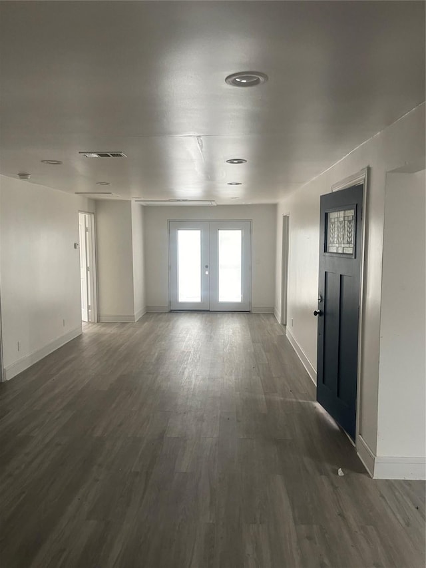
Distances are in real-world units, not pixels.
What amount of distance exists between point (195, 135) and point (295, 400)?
282 cm

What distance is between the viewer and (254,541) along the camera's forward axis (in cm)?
230

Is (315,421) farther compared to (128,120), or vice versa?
(315,421)

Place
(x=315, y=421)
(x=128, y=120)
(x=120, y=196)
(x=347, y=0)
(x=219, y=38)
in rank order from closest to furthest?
1. (x=347, y=0)
2. (x=219, y=38)
3. (x=128, y=120)
4. (x=315, y=421)
5. (x=120, y=196)

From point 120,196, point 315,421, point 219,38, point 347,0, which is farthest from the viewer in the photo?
point 120,196

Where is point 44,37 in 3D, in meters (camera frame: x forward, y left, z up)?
(1.46, 0.59, 0.86)

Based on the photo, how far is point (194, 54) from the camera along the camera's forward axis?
5.18ft

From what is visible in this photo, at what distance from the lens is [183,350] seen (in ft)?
20.6

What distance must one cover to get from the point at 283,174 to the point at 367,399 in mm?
2646

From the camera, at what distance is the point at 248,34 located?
4.66 feet

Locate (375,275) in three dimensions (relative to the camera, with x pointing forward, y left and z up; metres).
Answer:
(2.85, -1.11, 0.06)

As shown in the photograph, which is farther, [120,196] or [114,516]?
[120,196]

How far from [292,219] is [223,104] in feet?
15.1

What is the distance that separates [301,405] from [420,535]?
1.88 m

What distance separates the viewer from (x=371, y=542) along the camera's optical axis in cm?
229

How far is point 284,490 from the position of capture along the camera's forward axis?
2777mm

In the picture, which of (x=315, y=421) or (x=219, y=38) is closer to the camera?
(x=219, y=38)

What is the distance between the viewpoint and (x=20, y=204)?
5.17m

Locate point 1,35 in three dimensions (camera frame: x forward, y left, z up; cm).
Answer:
(144, 73, 85)

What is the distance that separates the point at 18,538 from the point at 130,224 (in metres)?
6.40

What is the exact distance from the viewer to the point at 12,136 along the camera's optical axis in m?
2.91

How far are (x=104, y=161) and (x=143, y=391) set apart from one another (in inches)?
95.8

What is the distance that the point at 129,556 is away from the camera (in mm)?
2201
